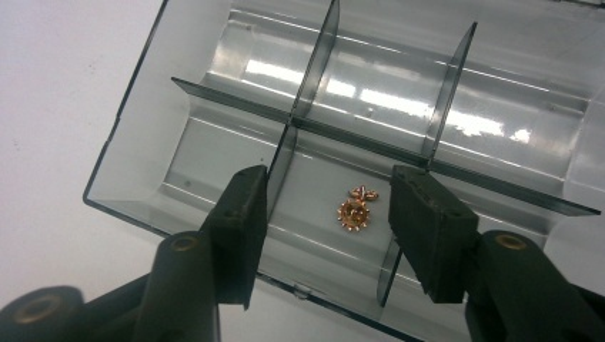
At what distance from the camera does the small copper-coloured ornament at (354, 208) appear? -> Approx. 144 mm.
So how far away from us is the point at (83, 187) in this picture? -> Approx. 169 mm.
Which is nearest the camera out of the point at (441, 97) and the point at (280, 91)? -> The point at (441, 97).
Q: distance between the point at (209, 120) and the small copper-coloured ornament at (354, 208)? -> Approx. 86 mm.
